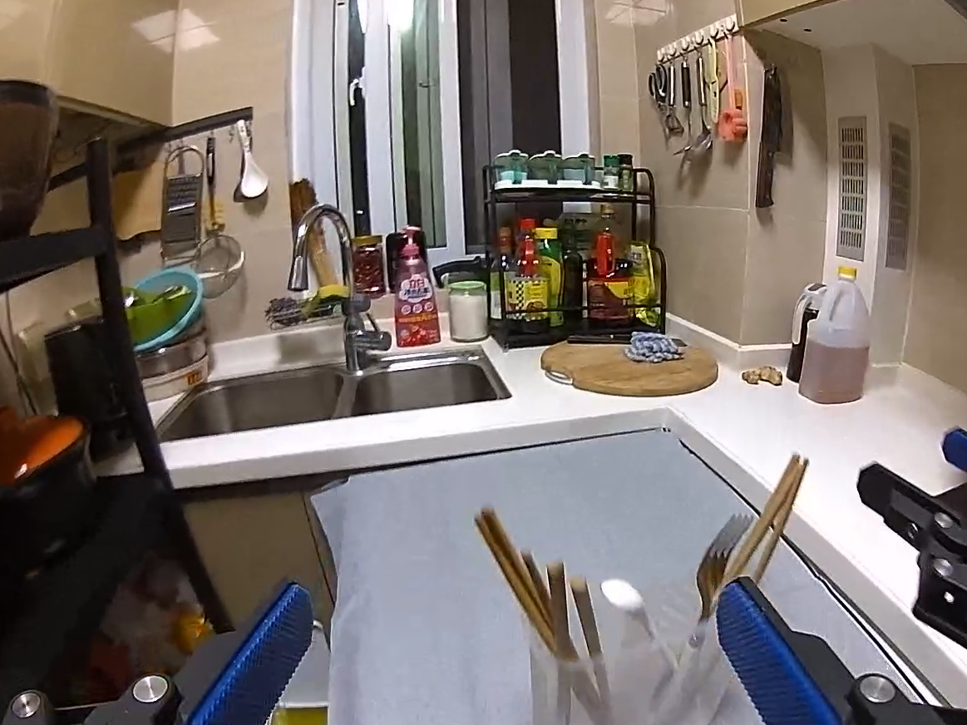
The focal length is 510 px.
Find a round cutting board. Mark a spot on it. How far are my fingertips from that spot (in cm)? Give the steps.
Where the fingertips would meet: at (516, 570), depth ≈ 13.1 cm
Round cutting board: at (596, 367), depth ≈ 94.5 cm
Ahead = object depth - fingertip depth = 94.5 - 13.1 = 81.4 cm
Right of the fingertips ≈ 14.9 cm
Down from the fingertips ≈ -16.6 cm
Straight-line distance = sqrt(ahead^2 + right^2 + down^2) = sqrt(81.4^2 + 14.9^2 + (-16.6)^2) = 84.4 cm
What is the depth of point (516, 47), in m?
1.065
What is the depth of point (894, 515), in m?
0.144
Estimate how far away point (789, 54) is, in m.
0.679
